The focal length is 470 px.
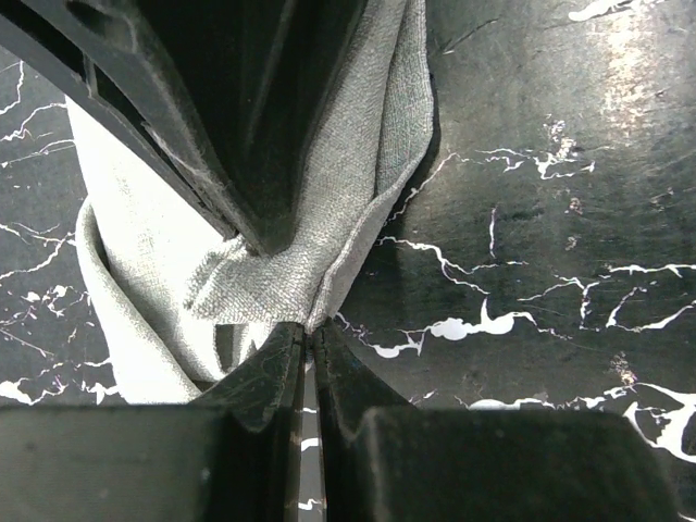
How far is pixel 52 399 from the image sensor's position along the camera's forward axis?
25.1 cm

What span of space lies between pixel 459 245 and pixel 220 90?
0.104m

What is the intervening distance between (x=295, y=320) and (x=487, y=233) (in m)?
0.073

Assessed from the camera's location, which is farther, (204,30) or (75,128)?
(75,128)

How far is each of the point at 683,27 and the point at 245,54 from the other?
12.3 cm

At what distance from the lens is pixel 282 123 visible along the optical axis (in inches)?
4.32

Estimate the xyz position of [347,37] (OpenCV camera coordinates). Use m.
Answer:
(0.000, -0.051, 0.108)

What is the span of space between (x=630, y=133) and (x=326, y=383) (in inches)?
4.71

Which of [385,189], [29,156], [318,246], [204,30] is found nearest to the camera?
[204,30]

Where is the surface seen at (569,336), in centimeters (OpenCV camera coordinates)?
(7.4, 2.5, 16.2)

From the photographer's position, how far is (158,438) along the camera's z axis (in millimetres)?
31

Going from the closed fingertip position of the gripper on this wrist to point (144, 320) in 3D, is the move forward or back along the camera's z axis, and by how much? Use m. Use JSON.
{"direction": "forward", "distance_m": 0.031}

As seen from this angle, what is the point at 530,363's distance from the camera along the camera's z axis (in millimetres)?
168

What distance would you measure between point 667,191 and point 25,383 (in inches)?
12.38

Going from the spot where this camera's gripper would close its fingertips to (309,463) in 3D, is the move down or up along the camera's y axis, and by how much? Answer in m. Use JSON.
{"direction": "down", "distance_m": 0.071}

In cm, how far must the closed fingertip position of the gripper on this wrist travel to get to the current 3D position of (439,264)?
5.3

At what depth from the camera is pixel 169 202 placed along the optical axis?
0.175 meters

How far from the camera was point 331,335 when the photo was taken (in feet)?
0.396

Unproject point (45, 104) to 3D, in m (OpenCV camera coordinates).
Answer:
(-0.140, -0.072, 0.208)

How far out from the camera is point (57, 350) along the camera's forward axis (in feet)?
0.791

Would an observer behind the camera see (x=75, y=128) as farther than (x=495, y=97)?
Yes

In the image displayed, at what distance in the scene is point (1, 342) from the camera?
0.833 feet

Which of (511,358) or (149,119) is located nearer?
(149,119)

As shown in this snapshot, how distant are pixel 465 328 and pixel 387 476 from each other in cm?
14.6

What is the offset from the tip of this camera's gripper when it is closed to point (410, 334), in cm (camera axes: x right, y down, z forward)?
(3.6, 0.8, 3.0)

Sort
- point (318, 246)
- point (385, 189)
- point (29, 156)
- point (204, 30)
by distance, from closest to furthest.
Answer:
point (204, 30) → point (318, 246) → point (385, 189) → point (29, 156)

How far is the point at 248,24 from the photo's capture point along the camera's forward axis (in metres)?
0.089
